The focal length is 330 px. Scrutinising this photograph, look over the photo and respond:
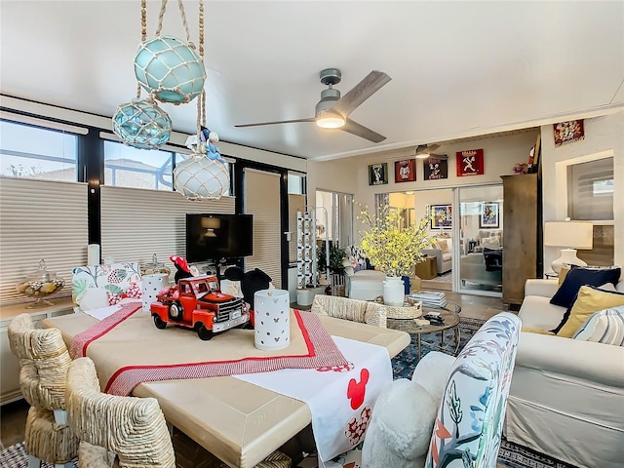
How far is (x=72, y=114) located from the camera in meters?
3.13

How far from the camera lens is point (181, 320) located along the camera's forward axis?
1.48 metres

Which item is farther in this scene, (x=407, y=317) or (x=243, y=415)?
(x=407, y=317)

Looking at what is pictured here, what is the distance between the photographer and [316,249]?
19.2 feet

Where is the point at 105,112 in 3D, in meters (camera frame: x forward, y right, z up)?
(3.24, -2.02, 1.19)

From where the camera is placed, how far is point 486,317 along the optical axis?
14.8 feet

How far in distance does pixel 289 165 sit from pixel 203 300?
4.18 m

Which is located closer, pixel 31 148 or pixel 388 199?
pixel 31 148

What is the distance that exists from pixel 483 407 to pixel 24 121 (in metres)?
3.81

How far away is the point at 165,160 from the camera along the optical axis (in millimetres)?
3857

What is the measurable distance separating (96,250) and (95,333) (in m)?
2.01

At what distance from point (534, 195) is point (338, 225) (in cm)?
340

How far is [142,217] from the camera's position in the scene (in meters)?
3.56

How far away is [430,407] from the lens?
0.85 meters

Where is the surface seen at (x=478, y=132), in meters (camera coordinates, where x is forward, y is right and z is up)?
(4.03, 2.02, 1.24)

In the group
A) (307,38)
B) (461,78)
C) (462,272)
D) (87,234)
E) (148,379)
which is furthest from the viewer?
(462,272)

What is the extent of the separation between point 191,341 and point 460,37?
2.26 metres

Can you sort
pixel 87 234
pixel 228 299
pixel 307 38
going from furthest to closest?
pixel 87 234 → pixel 307 38 → pixel 228 299

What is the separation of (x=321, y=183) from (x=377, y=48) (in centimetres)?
398

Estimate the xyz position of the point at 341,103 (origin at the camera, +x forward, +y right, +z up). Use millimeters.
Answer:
(2279, 205, 896)

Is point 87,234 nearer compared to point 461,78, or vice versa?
point 461,78

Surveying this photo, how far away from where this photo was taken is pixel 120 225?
133 inches

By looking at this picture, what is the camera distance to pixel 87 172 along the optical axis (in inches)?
126
